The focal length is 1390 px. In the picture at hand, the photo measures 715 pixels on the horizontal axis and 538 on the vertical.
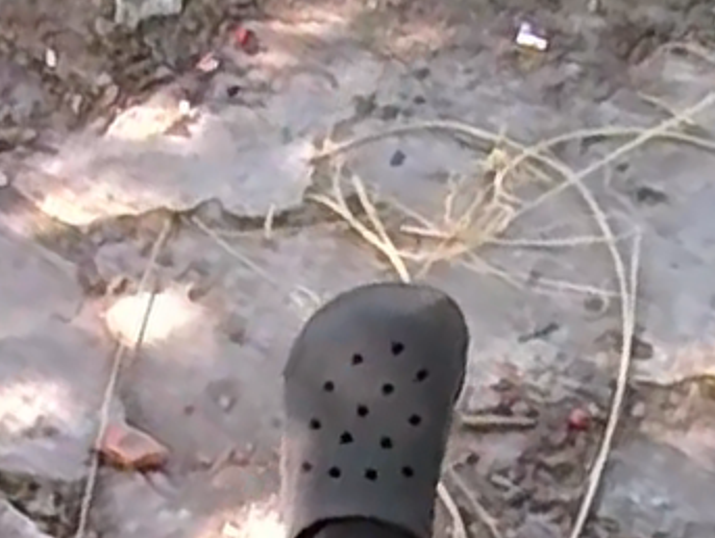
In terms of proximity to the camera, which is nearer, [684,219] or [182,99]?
[684,219]

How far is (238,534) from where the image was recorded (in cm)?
109.1

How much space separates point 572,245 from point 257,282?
0.961 feet

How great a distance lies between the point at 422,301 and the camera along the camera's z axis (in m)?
0.923

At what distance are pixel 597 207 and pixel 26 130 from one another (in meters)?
0.611

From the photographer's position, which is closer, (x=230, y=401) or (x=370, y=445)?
(x=370, y=445)

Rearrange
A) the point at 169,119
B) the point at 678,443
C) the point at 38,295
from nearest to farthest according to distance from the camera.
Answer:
the point at 678,443
the point at 38,295
the point at 169,119

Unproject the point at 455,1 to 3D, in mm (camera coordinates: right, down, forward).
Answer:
(108, -298, 1574)

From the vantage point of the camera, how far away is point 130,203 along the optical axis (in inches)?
54.58

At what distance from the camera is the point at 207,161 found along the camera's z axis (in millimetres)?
1423

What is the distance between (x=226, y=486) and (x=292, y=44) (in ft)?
1.990

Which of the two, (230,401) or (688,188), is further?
(688,188)

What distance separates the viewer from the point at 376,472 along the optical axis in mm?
914

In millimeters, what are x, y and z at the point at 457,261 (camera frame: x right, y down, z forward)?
(92, -6, 1297)

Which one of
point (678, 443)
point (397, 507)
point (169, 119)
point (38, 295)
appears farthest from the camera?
point (169, 119)

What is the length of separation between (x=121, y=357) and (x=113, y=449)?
111mm

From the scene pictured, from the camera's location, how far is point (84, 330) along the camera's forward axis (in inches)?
49.13

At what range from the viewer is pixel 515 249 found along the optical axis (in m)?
1.306

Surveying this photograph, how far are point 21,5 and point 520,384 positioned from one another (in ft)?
2.675

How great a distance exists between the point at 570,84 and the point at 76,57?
1.798 ft

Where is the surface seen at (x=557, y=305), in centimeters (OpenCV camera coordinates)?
(17.8, 3.3, 125.8)

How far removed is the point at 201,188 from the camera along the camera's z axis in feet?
4.568

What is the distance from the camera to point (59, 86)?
152.8 cm
